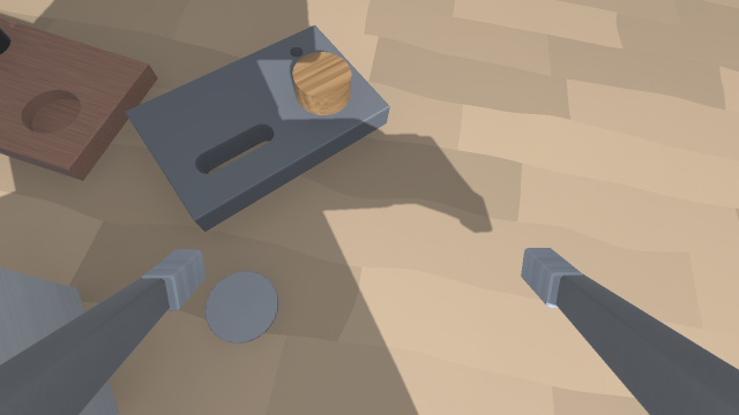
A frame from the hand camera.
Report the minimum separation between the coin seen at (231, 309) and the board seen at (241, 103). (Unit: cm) 2.0
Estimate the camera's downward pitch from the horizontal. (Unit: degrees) 67
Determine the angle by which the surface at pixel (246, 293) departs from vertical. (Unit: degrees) 90
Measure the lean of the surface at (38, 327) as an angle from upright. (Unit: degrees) 0
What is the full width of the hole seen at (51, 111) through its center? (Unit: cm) 2.0
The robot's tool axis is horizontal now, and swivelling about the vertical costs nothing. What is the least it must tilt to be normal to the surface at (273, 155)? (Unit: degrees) 90
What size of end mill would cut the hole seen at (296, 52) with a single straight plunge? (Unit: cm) 0.6
